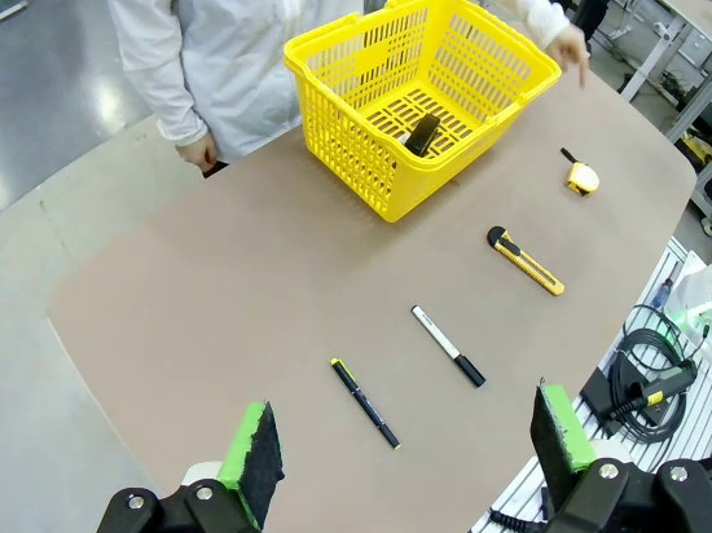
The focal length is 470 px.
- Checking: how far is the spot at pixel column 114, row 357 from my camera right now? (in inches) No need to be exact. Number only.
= 21
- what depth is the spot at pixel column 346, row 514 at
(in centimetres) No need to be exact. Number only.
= 49
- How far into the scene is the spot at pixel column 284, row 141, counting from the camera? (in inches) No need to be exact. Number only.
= 28
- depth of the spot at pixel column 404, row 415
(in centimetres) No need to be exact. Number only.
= 55
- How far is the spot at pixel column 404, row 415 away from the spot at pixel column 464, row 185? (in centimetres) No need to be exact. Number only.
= 38
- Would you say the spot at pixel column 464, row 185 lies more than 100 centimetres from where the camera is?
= no
